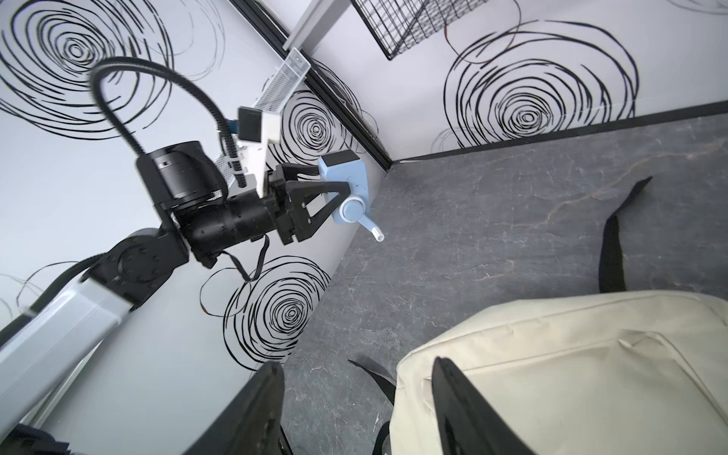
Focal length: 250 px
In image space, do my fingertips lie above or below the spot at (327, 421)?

Above

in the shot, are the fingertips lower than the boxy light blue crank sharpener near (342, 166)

Yes

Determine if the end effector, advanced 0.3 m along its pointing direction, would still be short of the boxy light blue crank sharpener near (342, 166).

No

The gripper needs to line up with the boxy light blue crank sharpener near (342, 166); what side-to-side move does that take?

Left 2.0 cm

